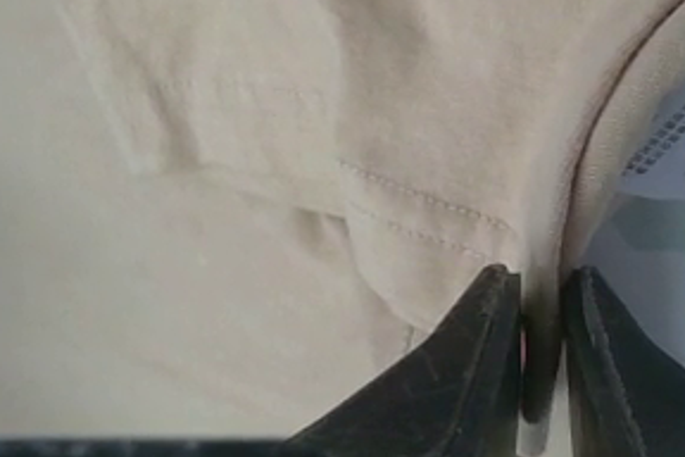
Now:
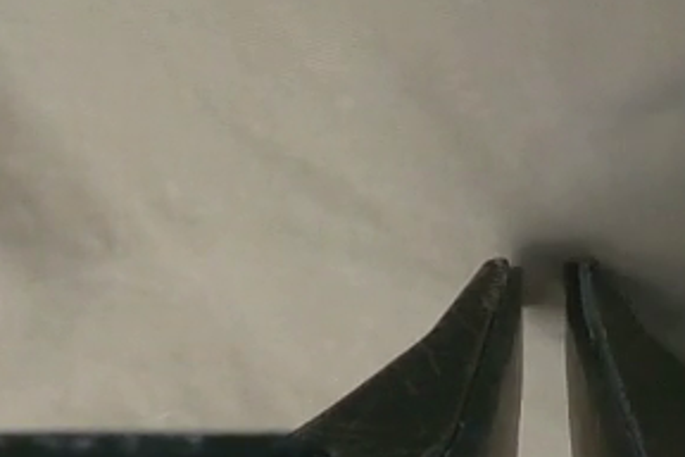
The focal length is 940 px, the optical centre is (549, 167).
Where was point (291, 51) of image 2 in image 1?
hidden
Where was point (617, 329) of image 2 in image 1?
on the gripper
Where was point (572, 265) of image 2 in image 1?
moved
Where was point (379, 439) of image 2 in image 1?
on the gripper
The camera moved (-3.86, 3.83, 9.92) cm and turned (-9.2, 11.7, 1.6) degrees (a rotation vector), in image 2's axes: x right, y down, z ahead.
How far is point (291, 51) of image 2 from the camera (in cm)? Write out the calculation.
Match in image 1: hidden, so can't triangulate
Depth by eye: about 14.4 cm
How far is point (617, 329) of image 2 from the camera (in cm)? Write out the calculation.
Match in image 1: it moves with the camera, so can't triangulate
Depth by eye: about 11.0 cm
